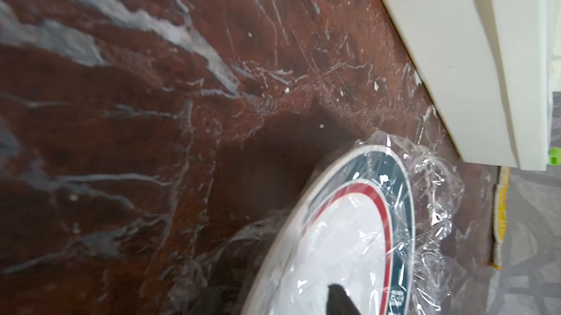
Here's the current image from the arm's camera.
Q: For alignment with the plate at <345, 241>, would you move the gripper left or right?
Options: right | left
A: right
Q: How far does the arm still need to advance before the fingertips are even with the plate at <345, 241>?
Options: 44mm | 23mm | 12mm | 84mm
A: 44mm
